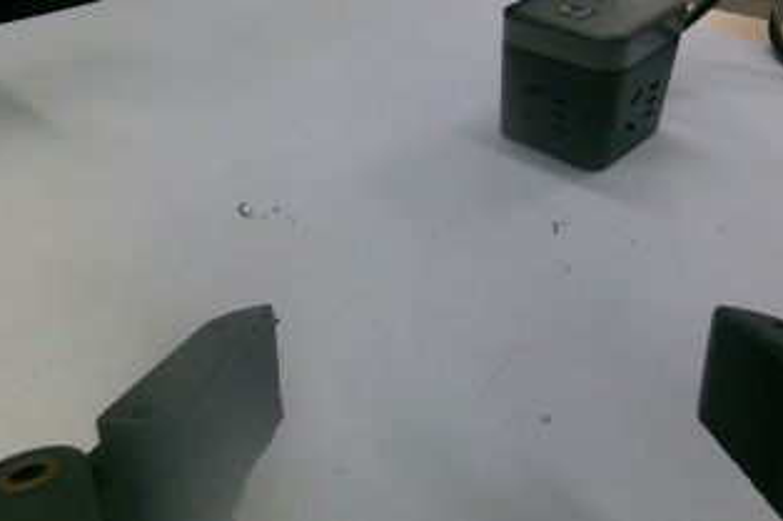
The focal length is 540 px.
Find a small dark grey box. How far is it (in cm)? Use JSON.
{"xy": [589, 48], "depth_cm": 20.4}
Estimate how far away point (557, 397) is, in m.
0.157
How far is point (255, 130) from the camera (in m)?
0.280
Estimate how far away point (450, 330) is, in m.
0.178
